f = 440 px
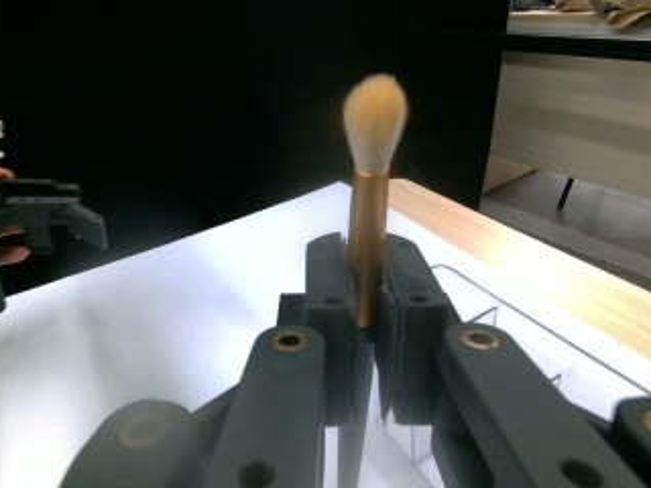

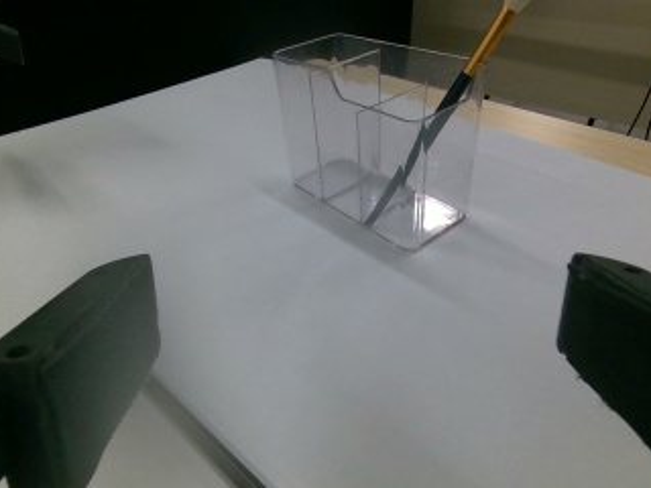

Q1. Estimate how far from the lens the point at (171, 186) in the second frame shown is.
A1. 0.368m

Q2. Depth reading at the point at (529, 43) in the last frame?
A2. 1.361m

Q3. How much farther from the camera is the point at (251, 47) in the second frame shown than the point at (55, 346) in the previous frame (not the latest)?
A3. 0.645m

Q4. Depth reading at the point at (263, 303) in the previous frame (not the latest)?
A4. 0.415m

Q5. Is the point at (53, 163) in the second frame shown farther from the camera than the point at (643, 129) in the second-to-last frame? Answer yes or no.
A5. no

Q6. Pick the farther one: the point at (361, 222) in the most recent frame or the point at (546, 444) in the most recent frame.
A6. the point at (361, 222) in the most recent frame

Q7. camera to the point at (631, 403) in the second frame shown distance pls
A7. 0.073m

